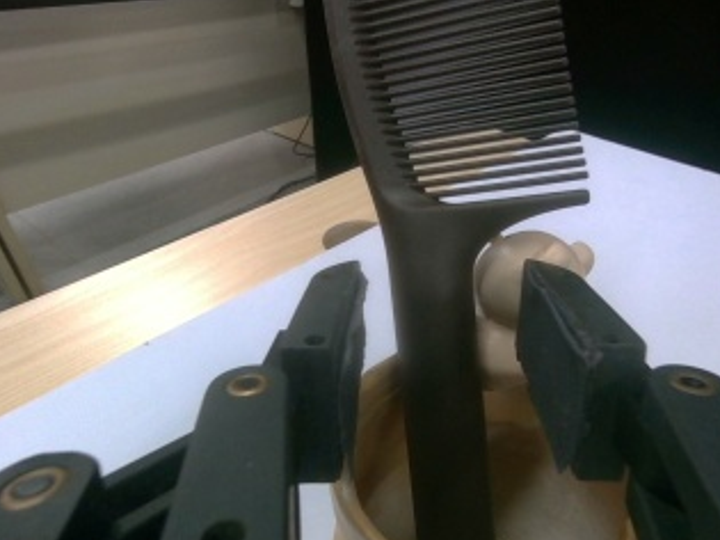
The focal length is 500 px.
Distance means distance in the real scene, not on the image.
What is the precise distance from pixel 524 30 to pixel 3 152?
129.6cm

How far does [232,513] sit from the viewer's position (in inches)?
1.93

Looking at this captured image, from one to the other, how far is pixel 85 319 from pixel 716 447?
0.29 m

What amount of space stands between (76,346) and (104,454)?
0.09m

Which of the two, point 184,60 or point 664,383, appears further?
point 184,60

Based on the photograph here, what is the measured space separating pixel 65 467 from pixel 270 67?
5.053 ft

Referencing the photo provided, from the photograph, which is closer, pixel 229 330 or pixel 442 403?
pixel 442 403

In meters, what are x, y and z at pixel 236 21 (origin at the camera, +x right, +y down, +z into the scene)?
(-0.322, -0.652, 1.327)

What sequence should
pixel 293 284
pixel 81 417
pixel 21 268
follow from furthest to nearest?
pixel 21 268
pixel 293 284
pixel 81 417

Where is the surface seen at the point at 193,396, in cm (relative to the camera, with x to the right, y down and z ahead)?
(-6.7, 5.1, 20.4)

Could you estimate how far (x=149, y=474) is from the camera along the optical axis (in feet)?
0.21

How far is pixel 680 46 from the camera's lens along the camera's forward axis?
1.789 ft

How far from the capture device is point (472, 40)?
0.09 m

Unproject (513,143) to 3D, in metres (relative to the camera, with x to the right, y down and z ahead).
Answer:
(0.029, -0.024, 0.092)

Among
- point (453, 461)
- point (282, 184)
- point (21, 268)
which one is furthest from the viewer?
point (282, 184)

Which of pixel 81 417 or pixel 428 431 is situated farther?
pixel 81 417

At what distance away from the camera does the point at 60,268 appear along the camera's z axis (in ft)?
4.47

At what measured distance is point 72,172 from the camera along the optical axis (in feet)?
3.98

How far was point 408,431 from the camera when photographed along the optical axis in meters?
0.09

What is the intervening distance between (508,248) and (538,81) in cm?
3.3

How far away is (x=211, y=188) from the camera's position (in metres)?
1.70

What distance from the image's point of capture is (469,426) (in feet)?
0.29

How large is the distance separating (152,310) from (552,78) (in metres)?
0.25
